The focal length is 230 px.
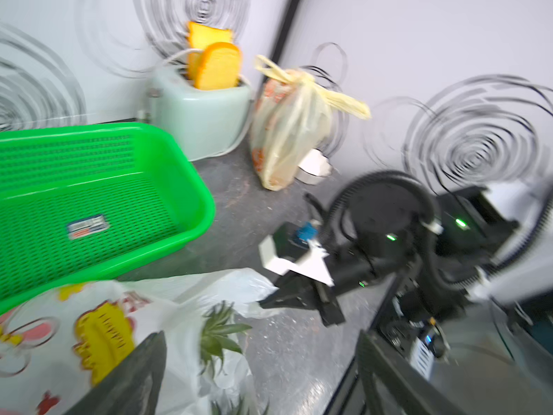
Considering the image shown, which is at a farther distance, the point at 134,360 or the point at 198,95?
the point at 198,95

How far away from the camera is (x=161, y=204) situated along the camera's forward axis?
0.458m

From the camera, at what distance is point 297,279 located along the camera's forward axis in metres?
0.297

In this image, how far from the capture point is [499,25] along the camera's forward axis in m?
0.531

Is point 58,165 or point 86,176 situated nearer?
point 58,165

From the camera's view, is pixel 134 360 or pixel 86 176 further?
pixel 86 176

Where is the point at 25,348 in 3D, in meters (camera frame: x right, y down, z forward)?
(-0.207, 0.109, 0.177)

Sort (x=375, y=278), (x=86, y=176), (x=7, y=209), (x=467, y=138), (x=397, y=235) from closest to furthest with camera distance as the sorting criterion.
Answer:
(x=397, y=235)
(x=375, y=278)
(x=7, y=209)
(x=86, y=176)
(x=467, y=138)

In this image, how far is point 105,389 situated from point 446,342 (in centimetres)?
67.9

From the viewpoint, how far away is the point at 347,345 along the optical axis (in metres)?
0.445

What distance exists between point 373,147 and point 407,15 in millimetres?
317

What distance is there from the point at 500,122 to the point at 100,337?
0.830 metres

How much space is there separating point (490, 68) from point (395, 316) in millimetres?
561

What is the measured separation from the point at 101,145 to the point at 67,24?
0.229 m

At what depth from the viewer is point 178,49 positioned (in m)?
0.599

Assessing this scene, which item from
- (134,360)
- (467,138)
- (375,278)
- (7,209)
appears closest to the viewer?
(134,360)

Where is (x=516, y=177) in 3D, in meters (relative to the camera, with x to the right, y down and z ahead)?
(0.571, -0.066, 0.596)

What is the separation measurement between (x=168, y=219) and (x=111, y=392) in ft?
1.383

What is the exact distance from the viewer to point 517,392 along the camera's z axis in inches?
21.12

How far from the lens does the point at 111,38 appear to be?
0.480 meters

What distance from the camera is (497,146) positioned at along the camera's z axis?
0.599m

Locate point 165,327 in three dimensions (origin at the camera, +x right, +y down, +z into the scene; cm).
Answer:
(-10.3, 10.5, 21.0)

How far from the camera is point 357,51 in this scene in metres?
0.705
